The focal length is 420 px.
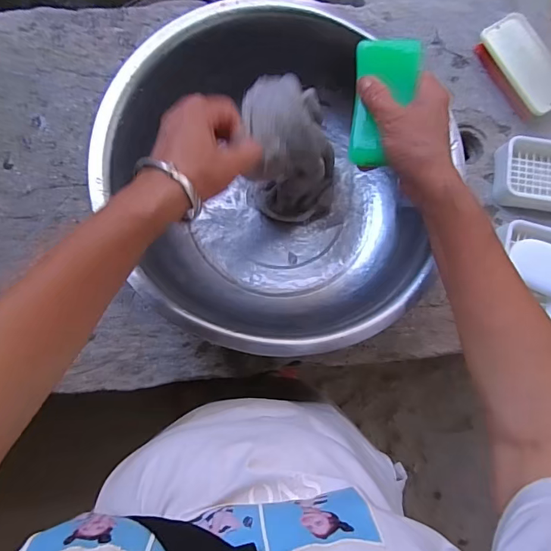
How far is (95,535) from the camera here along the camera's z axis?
7.79 inches

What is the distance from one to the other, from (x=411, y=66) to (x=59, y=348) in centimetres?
36.5

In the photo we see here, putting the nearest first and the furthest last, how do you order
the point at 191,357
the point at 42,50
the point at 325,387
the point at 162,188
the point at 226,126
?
the point at 162,188 < the point at 226,126 < the point at 191,357 < the point at 42,50 < the point at 325,387

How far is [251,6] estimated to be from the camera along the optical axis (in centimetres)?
44.9

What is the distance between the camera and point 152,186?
0.296m

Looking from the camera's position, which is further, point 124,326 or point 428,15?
point 428,15

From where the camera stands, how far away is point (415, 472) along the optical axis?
1137mm

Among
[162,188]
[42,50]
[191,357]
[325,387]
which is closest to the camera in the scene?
[162,188]

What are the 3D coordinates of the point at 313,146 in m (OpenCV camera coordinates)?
(0.038, -0.125, 0.417)

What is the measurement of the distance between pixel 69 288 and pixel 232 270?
25.0 centimetres

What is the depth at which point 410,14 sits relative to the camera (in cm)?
57.4

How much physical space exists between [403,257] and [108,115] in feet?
1.125

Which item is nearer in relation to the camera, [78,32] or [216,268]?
[216,268]

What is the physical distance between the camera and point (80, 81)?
0.557 m

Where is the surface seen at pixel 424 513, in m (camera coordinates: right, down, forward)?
(0.408, 0.649, 1.098)

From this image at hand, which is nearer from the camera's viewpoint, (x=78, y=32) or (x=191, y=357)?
(x=191, y=357)

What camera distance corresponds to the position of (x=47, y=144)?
1.777 ft

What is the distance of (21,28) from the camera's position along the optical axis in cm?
56.9

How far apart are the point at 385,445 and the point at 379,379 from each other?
0.608 feet

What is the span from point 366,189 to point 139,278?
0.295m

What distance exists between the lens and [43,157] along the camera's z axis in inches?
21.20

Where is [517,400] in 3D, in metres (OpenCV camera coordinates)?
(0.175, 0.090, 0.290)

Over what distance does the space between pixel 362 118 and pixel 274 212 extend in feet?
0.530
